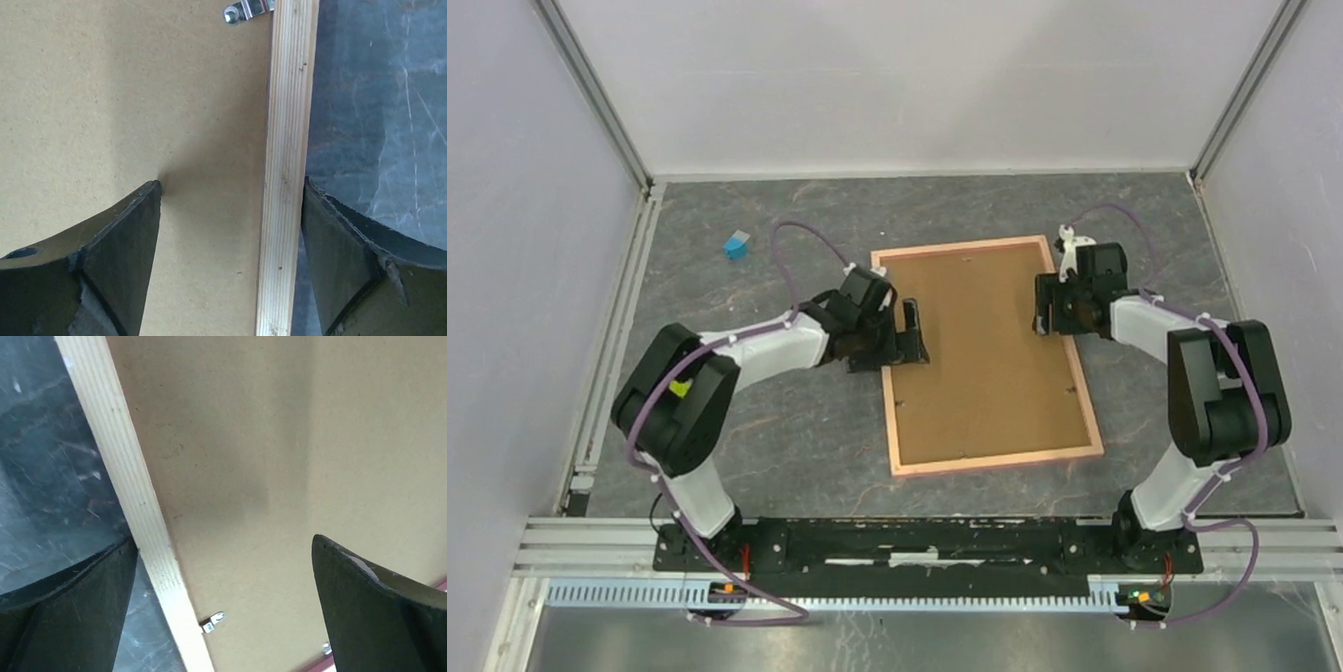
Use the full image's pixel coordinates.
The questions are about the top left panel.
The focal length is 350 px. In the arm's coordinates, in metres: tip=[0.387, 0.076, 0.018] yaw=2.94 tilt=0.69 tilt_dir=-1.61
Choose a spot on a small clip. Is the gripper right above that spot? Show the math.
Small clip: pixel (247, 9)
Spot straight below the gripper: (231, 183)
Error right in the image: about 0.008 m
Error up in the image: about 0.072 m
Image right, in the arm's axes = (cos(yaw), sin(yaw)) = (cos(2.94), sin(2.94)) = (-0.980, 0.200)
Image up, in the arm's axes = (-sin(yaw), cos(yaw)) = (-0.200, -0.980)
Move = error right * image right + error up * image up = 0.008 * (-0.980, 0.200) + 0.072 * (-0.200, -0.980) = (-0.022, -0.069) m
New position = tip + move = (0.387, 0.076) + (-0.022, -0.069) = (0.365, 0.007) m
Length of the move = sqrt((-0.022)^2 + (-0.069)^2) = 0.072 m
Lined up (within 0.02 m)? 0.072 >= 0.02, so no
